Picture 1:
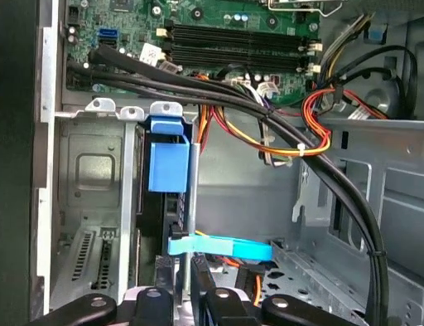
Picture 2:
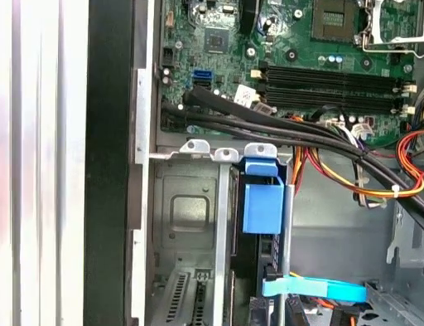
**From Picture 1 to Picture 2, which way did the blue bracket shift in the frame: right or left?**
right

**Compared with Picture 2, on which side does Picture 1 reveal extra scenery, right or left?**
right

